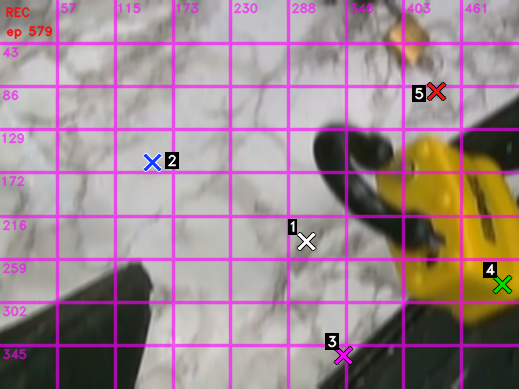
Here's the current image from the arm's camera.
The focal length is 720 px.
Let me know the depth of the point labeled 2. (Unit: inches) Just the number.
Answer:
18.4
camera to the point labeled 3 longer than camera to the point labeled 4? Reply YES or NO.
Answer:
YES
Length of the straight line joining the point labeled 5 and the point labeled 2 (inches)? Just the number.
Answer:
10.2
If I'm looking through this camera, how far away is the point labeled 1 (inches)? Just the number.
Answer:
20.0
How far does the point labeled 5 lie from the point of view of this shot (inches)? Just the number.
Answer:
23.3
